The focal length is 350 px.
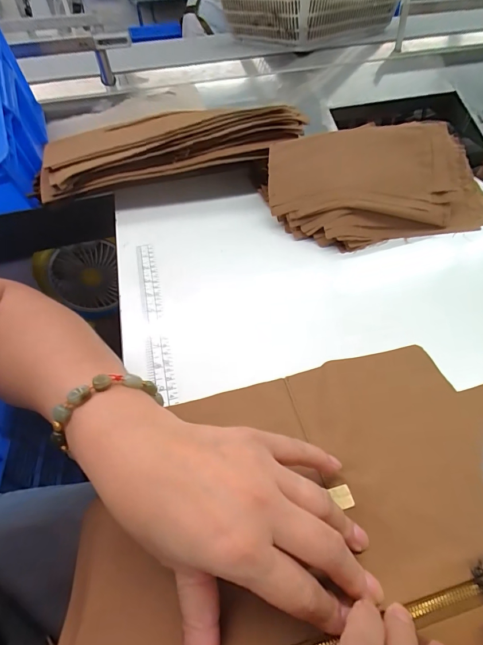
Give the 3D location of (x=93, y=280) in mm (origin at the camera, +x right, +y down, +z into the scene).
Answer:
(-357, -99, 864)

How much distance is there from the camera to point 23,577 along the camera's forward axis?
293 millimetres

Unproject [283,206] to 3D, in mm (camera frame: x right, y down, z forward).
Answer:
(55, -146, 445)

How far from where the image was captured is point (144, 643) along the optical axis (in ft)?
0.60

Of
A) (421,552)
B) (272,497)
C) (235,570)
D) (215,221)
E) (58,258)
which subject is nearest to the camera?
(235,570)

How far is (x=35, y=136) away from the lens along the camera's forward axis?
63.4 cm

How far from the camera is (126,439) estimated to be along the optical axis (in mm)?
196

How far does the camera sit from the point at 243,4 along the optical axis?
0.87 m

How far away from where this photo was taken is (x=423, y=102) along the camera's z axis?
843mm

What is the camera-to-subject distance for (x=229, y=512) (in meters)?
0.17

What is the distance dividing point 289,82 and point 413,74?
311 millimetres

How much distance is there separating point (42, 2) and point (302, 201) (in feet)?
6.36

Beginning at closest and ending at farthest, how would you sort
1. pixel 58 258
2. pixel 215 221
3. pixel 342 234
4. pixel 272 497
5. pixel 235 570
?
pixel 235 570
pixel 272 497
pixel 342 234
pixel 215 221
pixel 58 258

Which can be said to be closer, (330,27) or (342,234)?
(342,234)

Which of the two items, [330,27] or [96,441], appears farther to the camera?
[330,27]

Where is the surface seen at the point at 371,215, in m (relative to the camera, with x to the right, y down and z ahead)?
(0.158, -0.129, 0.419)

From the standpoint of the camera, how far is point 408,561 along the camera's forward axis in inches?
7.86

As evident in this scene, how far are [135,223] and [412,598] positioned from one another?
0.49 metres

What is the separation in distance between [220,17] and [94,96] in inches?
53.14

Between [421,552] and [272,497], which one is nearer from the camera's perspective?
[272,497]

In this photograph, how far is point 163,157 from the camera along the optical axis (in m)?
0.49

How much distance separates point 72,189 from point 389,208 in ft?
1.37

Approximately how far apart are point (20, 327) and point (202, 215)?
0.30m
